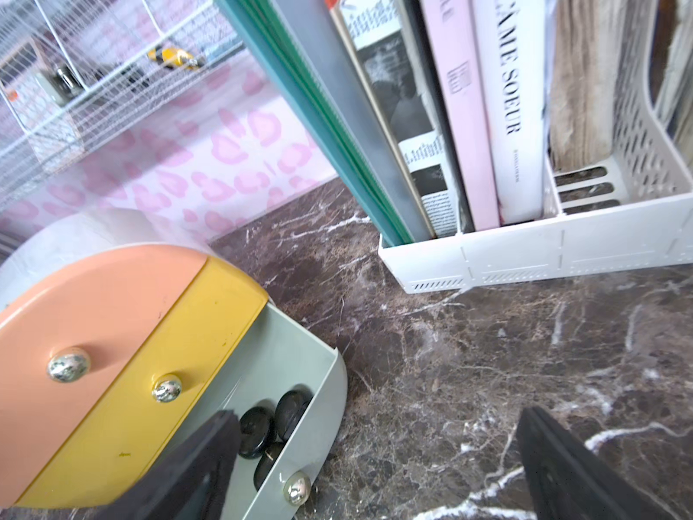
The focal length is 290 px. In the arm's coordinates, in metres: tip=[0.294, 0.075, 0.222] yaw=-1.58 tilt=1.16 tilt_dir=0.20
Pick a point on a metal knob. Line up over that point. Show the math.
Metal knob: pixel (69, 365)
Spot straight below the gripper: (483, 471)
Offset right in the picture ~ -0.242 m
Offset up in the picture ~ 0.053 m
Picture right, in the arm's axes = (cos(yaw), sin(yaw)) = (cos(-1.58), sin(-1.58)) = (-0.009, -1.000)
Picture up, in the arm's axes = (-sin(yaw), cos(yaw)) = (1.000, -0.009)
Move = offset right * picture right + offset up * picture up = -0.242 * (-0.009, -1.000) + 0.053 * (1.000, -0.009) = (0.055, 0.242) m
Target = tip + move = (0.294, 0.075) + (0.055, 0.242) = (0.349, 0.317) m
Distance to move = sqrt(0.055**2 + 0.242**2) = 0.248 m
Lined up before moving (within 0.02 m)? 0.248 >= 0.02, so no
